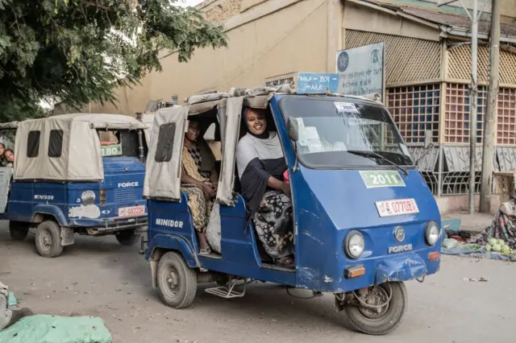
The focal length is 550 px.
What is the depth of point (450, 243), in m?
9.469
